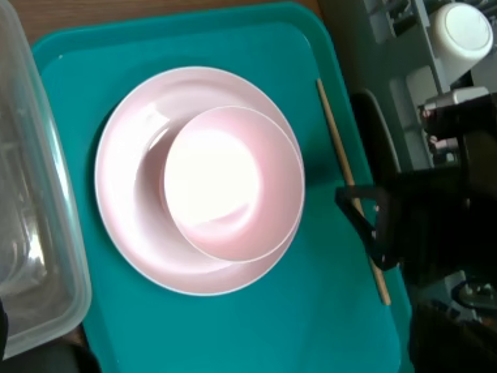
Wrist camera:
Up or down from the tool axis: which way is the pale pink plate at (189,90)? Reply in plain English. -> In the gripper frame, the vertical direction toward the pale pink plate at (189,90) is down.
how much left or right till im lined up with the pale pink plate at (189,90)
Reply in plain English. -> The TCP must translate sideways to align with the pale pink plate at (189,90), by 0.017 m to the left.
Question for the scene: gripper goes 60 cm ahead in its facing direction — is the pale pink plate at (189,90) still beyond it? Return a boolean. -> false
